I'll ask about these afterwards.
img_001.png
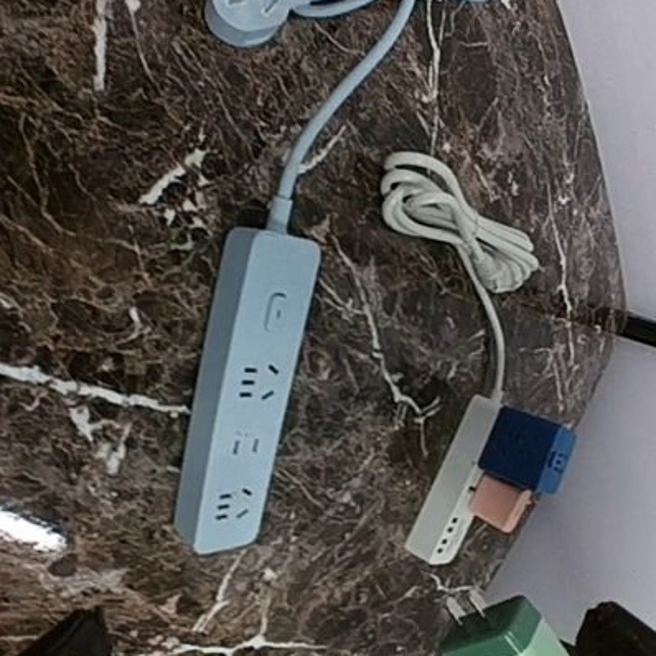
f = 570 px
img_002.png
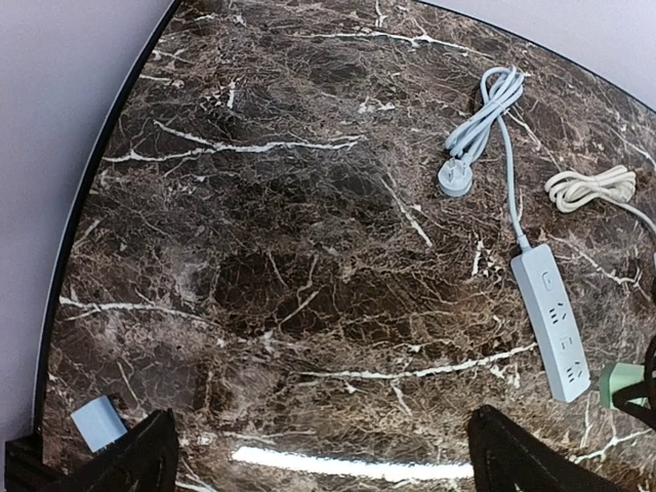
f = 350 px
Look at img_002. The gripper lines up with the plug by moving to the right.
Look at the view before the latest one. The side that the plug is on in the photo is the right.
